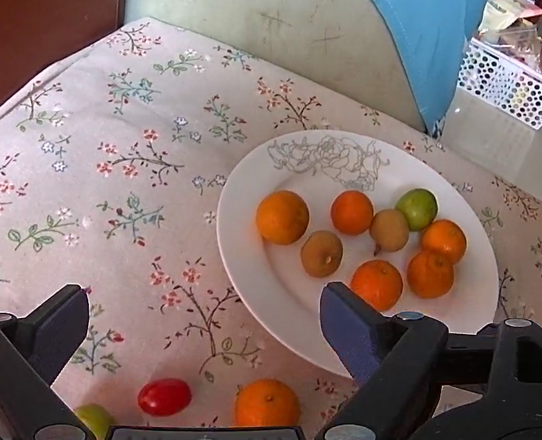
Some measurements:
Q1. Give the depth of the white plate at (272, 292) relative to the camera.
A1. 28.7 cm

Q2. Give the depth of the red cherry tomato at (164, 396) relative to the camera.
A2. 22.8 cm

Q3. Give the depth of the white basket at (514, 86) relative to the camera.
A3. 117.7 cm

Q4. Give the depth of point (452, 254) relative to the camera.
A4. 32.4 cm

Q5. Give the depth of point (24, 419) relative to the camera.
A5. 6.3 cm

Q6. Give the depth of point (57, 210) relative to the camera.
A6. 29.6 cm

